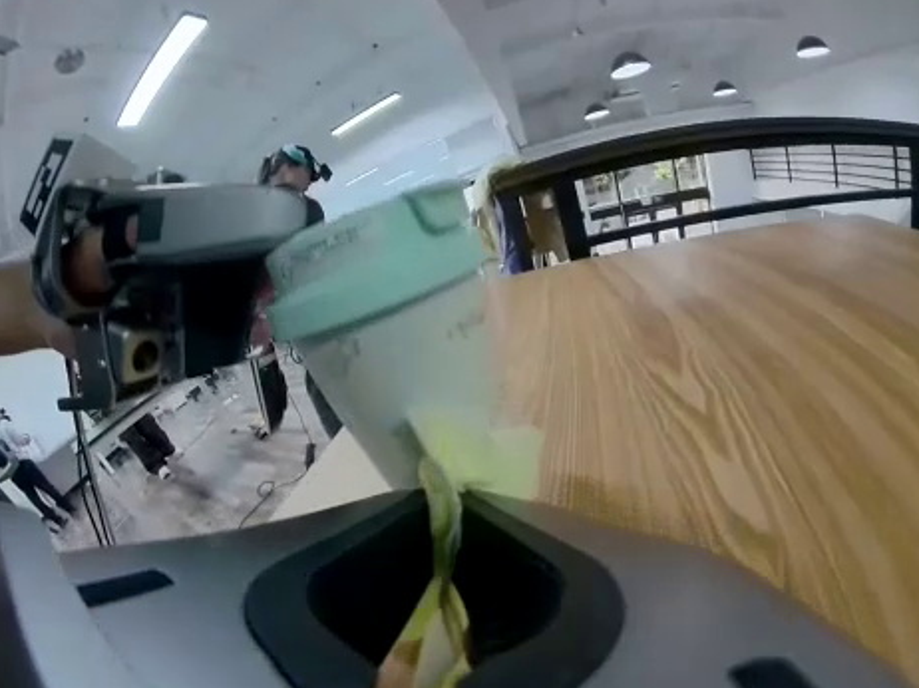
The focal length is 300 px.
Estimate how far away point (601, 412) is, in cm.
23.5
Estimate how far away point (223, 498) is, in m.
1.494
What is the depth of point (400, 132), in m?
4.413
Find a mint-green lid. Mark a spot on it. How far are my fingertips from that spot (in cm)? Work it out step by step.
Where the fingertips would meet: pixel (427, 487), depth ≈ 10.7 cm
Mint-green lid: pixel (347, 271), depth ≈ 9.0 cm
Ahead = object depth - fingertip depth = 9.0 - 10.7 = -1.7 cm
Right of the fingertips ≈ -2.4 cm
Down from the fingertips ≈ -7.6 cm
Total distance = √(ahead² + right² + down²) = √((-1.7)² + (-2.4)² + (-7.6)²) = 8.1 cm
